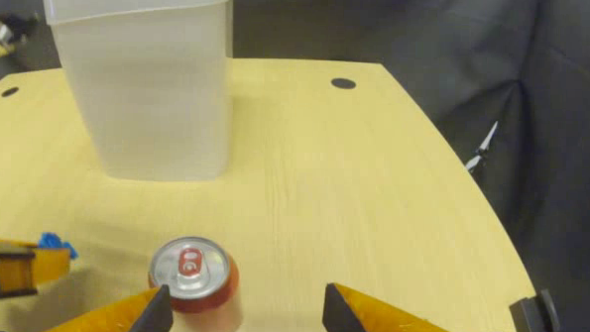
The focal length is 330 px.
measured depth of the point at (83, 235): 30.9 cm.
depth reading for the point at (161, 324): 11.9 cm.
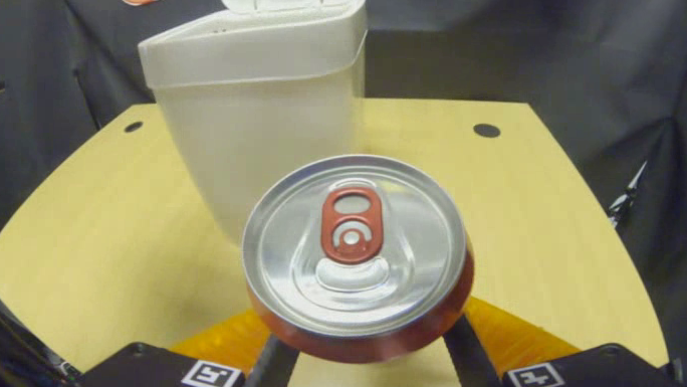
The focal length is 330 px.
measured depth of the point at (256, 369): 8.4 cm.
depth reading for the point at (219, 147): 28.7 cm.
